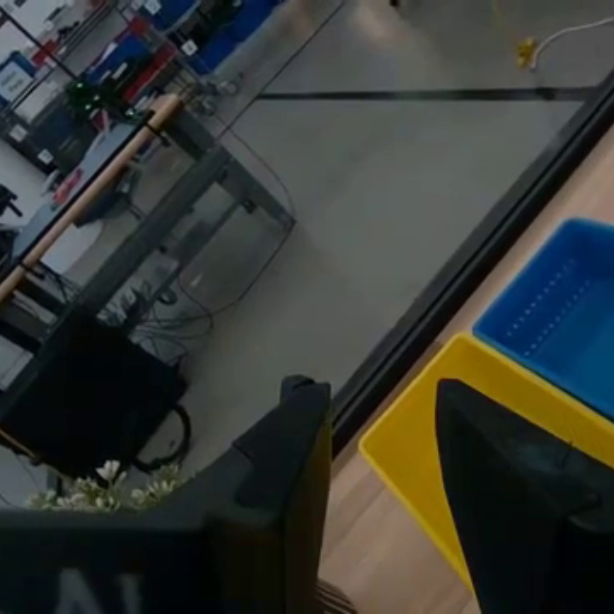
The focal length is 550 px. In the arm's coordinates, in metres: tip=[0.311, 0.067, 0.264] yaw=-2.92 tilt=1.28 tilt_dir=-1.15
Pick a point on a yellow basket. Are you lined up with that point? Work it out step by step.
Yellow basket: pixel (544, 401)
Spot straight below the gripper: below the picture
Offset right in the picture: about -0.004 m
Offset up in the picture: about 0.165 m
Picture right, in the arm's axes = (cos(yaw), sin(yaw)) = (cos(-2.92), sin(-2.92)) = (-0.976, -0.220)
Picture up, in the arm's axes = (-sin(yaw), cos(yaw)) = (0.220, -0.976)
Move = offset right * picture right + offset up * picture up = -0.004 * (-0.976, -0.220) + 0.165 * (0.220, -0.976) = (0.040, -0.160) m
Goal = tip + move = (0.311, 0.067) + (0.040, -0.160) = (0.351, -0.093) m
Distance to move = sqrt(0.040^2 + (-0.160)^2) = 0.165 m
Lined up (within 0.02 m)? 0.165 >= 0.02, so no
